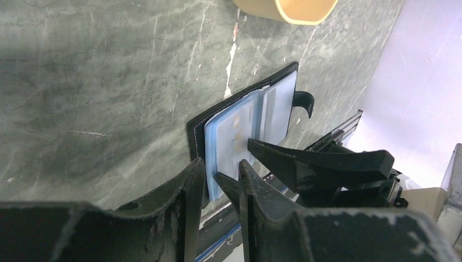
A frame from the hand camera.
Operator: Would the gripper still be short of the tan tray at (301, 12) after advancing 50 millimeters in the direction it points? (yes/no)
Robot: yes
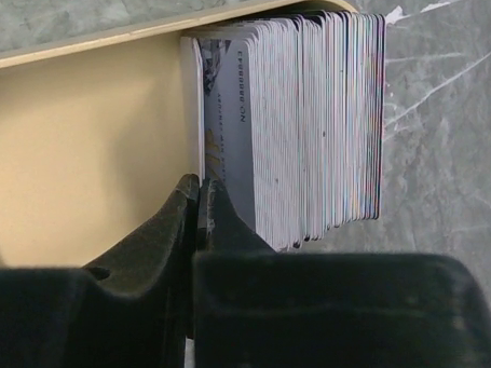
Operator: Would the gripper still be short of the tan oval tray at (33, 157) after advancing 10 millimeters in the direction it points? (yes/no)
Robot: yes
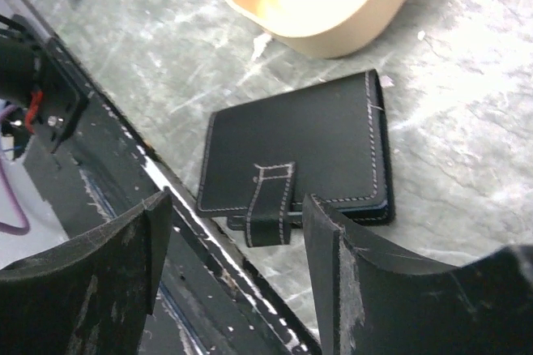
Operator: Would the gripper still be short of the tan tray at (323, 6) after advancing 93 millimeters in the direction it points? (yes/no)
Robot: yes
